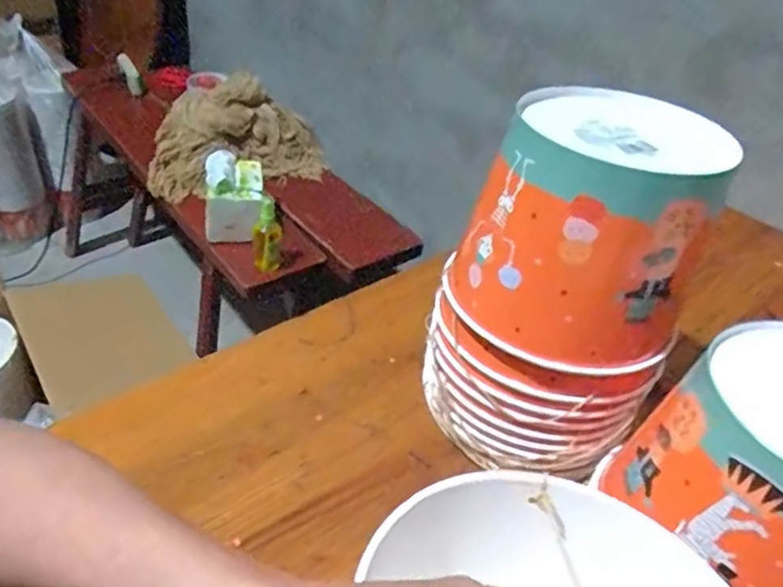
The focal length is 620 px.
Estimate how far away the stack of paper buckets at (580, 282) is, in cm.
43.5
